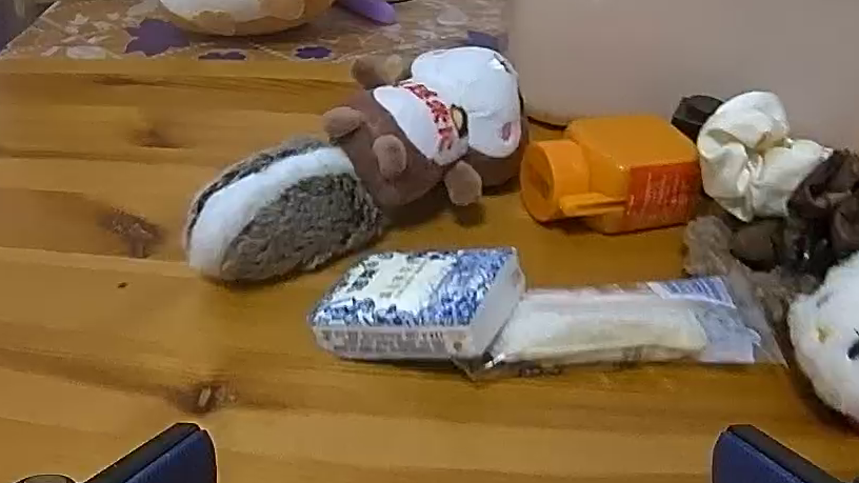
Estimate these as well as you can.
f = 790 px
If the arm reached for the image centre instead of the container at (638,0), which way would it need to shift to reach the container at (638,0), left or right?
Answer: Right
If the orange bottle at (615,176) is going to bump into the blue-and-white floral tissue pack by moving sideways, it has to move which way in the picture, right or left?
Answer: Left
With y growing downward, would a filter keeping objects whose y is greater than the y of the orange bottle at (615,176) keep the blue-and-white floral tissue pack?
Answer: Yes
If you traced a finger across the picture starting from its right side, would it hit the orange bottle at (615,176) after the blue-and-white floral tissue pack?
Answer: No
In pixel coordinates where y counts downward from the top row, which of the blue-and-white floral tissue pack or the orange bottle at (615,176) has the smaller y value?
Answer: The orange bottle
